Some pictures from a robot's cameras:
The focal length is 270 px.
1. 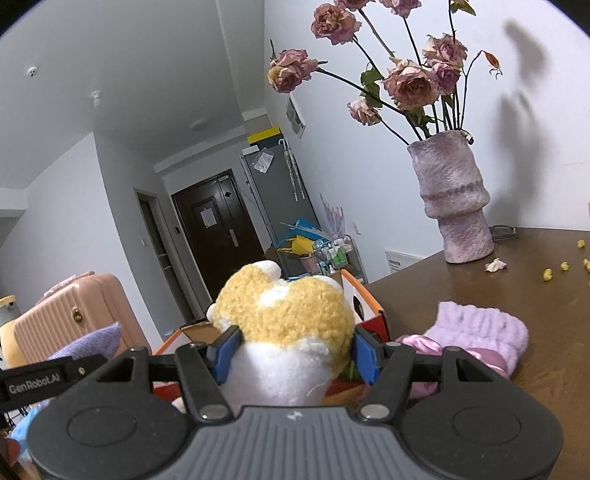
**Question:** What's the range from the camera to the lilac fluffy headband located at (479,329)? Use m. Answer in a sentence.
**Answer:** The camera is separated from the lilac fluffy headband located at (479,329) by 0.19 meters.

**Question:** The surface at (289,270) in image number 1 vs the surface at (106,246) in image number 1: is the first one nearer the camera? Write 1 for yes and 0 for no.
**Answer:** 0

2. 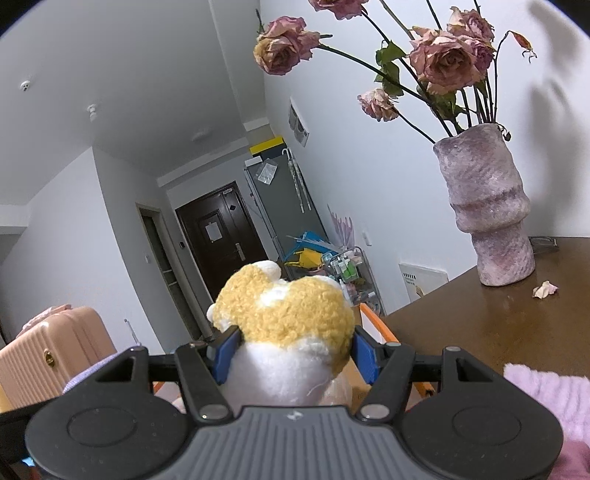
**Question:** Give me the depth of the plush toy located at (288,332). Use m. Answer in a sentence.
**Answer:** The scene depth at the plush toy located at (288,332) is 0.12 meters.

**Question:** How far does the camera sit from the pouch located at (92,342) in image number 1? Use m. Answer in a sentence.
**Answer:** The range from the camera to the pouch located at (92,342) in image number 1 is 0.16 meters.

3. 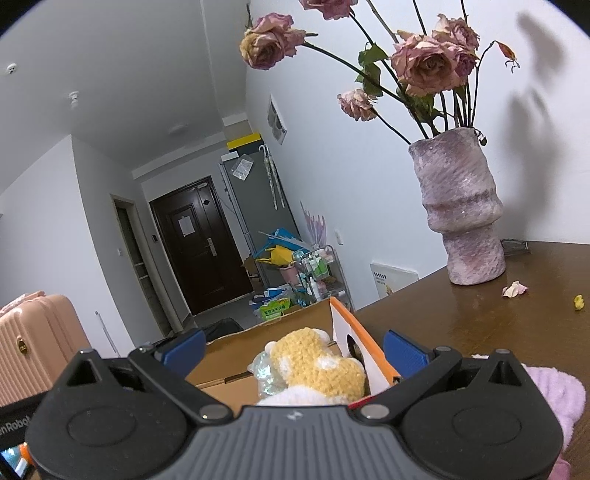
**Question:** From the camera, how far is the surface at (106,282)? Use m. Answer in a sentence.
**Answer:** The z-distance from the camera to the surface at (106,282) is 2.17 meters.

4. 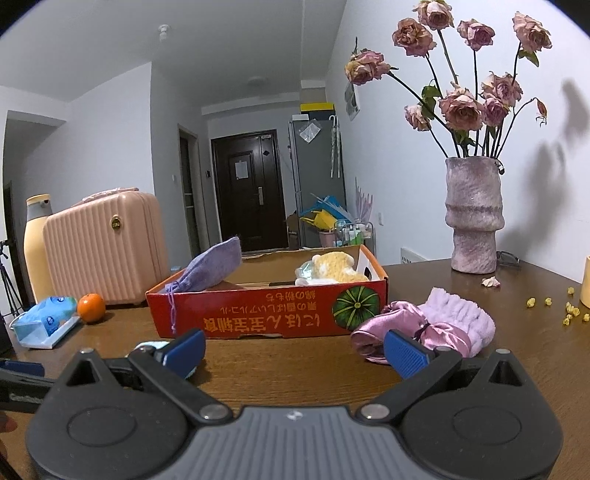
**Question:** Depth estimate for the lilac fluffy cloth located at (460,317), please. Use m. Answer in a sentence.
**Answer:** The lilac fluffy cloth located at (460,317) has a depth from the camera of 0.25 meters.

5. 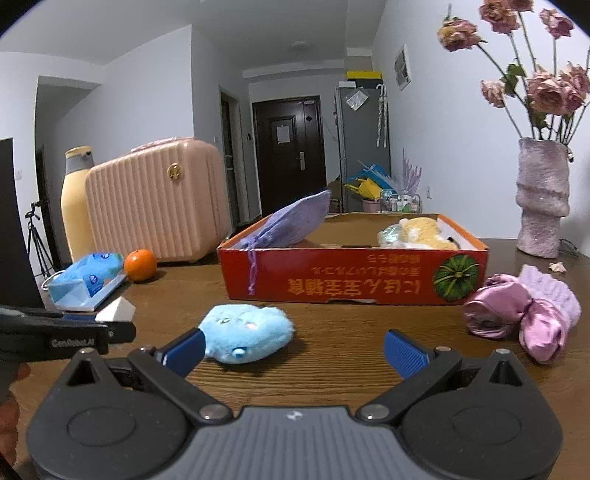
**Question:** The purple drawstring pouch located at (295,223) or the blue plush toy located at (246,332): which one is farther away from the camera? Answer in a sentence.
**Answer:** Of the pair the purple drawstring pouch located at (295,223) and the blue plush toy located at (246,332), the one farther out is the purple drawstring pouch.

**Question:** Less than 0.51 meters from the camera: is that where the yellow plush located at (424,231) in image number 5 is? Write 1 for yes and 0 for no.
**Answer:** 1

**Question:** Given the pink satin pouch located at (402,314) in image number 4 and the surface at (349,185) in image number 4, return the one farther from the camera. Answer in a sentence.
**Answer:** Of the two, the pink satin pouch located at (402,314) in image number 4 and the surface at (349,185) in image number 4, the farther is the surface at (349,185) in image number 4.

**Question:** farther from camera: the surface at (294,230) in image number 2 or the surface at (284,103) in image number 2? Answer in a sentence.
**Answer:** Measured from the camera, the farther of the surface at (294,230) in image number 2 and the surface at (284,103) in image number 2 is the surface at (294,230) in image number 2.

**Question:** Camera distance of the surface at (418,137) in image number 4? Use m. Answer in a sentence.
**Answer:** The surface at (418,137) in image number 4 sits 1.08 meters from the camera.

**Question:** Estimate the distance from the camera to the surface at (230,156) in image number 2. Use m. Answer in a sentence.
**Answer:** Looking through the camera, the surface at (230,156) in image number 2 is about 4.40 meters away.

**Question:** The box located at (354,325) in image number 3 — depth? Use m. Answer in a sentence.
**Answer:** The estimated depth of the box located at (354,325) in image number 3 from the camera is 0.27 meters.

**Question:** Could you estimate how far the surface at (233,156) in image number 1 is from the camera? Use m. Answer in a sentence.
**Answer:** The scene depth at the surface at (233,156) in image number 1 is 4.47 meters.

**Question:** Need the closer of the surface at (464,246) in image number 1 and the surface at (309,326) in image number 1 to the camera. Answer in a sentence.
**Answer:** Of the two, the surface at (464,246) in image number 1 and the surface at (309,326) in image number 1, the one nearest the camera is the surface at (309,326) in image number 1.

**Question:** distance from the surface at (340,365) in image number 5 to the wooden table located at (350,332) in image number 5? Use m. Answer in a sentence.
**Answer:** The straight-line distance between the surface at (340,365) in image number 5 and the wooden table located at (350,332) in image number 5 is 0.05 meters.

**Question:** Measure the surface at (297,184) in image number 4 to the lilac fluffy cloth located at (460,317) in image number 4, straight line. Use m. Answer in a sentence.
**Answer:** The distance separating the surface at (297,184) in image number 4 and the lilac fluffy cloth located at (460,317) in image number 4 is roughly 2.89 meters.

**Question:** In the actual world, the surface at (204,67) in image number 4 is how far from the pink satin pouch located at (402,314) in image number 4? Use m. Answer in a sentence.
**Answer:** distance from the surface at (204,67) in image number 4 to the pink satin pouch located at (402,314) in image number 4 is roughly 3.68 meters

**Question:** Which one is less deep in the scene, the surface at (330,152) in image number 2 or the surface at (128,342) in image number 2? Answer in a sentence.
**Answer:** Of the surface at (330,152) in image number 2 and the surface at (128,342) in image number 2, nearest the camera position is the surface at (330,152) in image number 2.

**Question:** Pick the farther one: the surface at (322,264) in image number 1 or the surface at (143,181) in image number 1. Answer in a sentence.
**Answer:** Comparing the surface at (143,181) in image number 1 and the surface at (322,264) in image number 1, the more distant object is the surface at (143,181) in image number 1.

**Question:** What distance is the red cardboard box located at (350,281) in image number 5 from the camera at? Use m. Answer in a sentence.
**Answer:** The camera is separated from the red cardboard box located at (350,281) in image number 5 by 0.31 meters.

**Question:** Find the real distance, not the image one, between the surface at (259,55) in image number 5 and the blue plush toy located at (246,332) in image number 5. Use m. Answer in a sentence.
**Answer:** The actual distance between the surface at (259,55) in image number 5 and the blue plush toy located at (246,332) in image number 5 is close to 4.45 meters.

